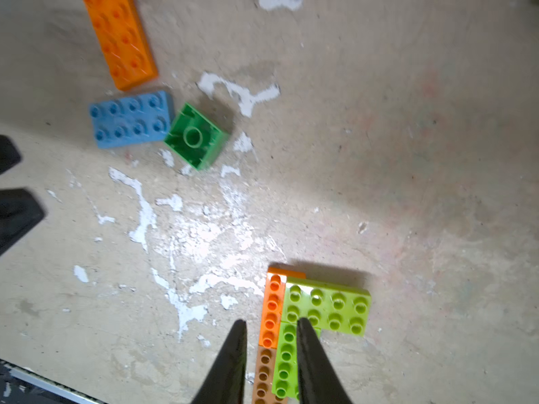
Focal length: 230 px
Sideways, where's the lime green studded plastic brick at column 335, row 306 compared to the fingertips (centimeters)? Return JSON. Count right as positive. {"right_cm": 4.8}
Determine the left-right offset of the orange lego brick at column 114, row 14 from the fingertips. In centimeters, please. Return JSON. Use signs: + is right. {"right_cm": -11.3}
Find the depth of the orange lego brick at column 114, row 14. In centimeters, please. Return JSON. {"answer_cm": 16.3}
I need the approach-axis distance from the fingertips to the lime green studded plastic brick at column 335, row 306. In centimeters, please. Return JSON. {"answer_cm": 5.8}
